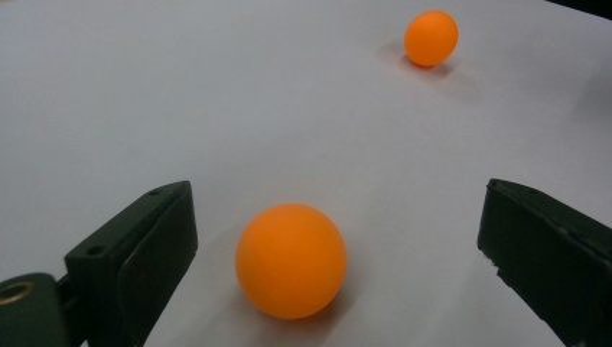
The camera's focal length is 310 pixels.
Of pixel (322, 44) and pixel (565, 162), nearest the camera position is pixel (565, 162).
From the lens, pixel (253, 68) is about 9.2 inches away.
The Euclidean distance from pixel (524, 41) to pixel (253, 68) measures 10.5 inches.
